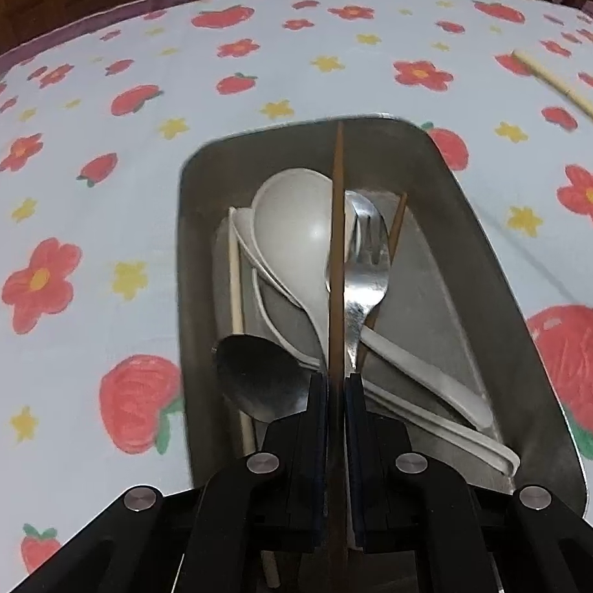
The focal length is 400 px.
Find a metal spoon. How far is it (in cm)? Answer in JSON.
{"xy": [263, 382], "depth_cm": 13.7}
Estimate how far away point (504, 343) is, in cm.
15.1
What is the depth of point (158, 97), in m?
0.300
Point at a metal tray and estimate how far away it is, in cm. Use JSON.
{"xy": [450, 306], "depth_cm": 19.5}
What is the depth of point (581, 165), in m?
0.258
